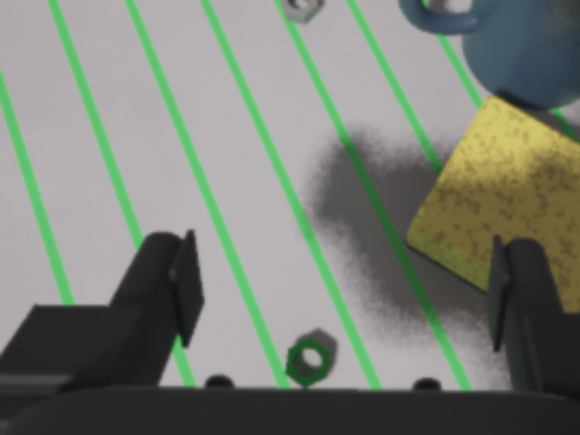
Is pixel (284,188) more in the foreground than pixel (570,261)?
no
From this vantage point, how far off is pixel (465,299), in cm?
27.6
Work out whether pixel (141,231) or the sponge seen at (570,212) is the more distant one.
pixel (141,231)
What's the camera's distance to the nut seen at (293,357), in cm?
26.8
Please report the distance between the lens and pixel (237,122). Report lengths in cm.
30.2
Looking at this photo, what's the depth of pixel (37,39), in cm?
31.8
